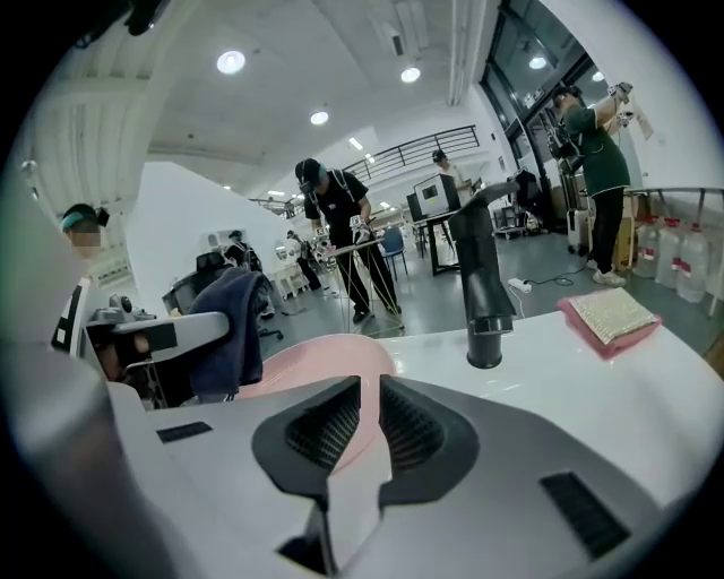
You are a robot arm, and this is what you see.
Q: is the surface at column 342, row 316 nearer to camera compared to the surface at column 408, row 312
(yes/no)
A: no
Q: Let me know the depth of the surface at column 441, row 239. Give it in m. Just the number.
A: 3.41
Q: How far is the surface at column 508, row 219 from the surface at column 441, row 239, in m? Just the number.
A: 1.94
